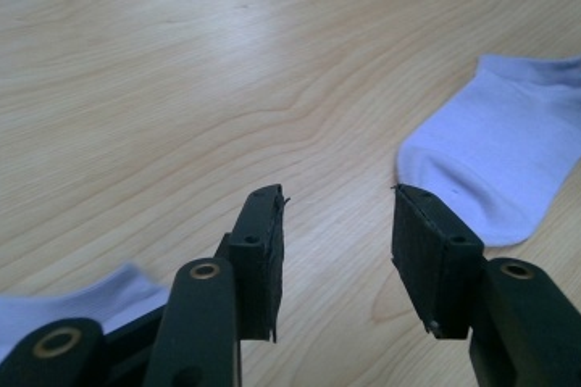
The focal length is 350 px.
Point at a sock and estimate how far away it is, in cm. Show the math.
Position in the image: (493, 152)
Edges: (458, 92), (565, 178)
Span in the image = √((565 - 458)² + (178 - 92)²) = 137 px
Actual span ≈ 8.1 cm
Distance from the camera = focal length · actual span / span in the image = 350 · 8.1 / 137 = 20.7 cm
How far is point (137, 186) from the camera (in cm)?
17.5
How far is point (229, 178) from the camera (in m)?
0.18
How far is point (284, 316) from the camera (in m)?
0.15
